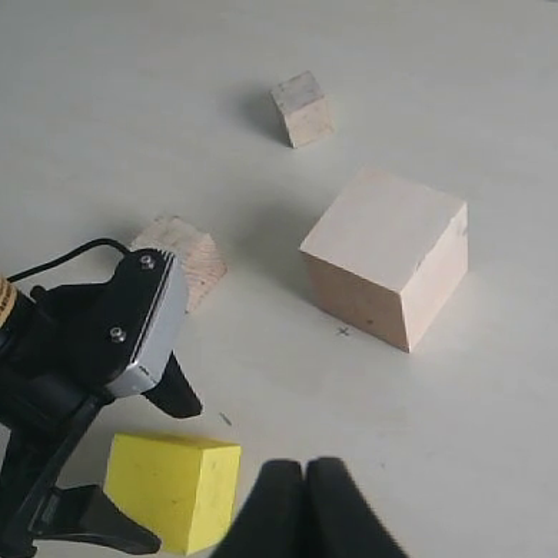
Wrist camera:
The grained light-wood cube at pixel (x=388, y=249): still ahead of the fingertips after they advance 8 inches in the direction they face? Format: JSON

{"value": true}

In the direction the fingers point, how far is the yellow cube at pixel (x=172, y=485) ahead of the jaws (inches)? Format: JSON

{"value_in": 10.0}

How big is the sideways gap from the hand to the yellow cube at pixel (x=172, y=485), and which way (inches)? Format: JSON Positive means right.

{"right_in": -2.8}

The grained light-wood cube at pixel (x=388, y=249) - right of the hand or not? Format: JSON

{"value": true}

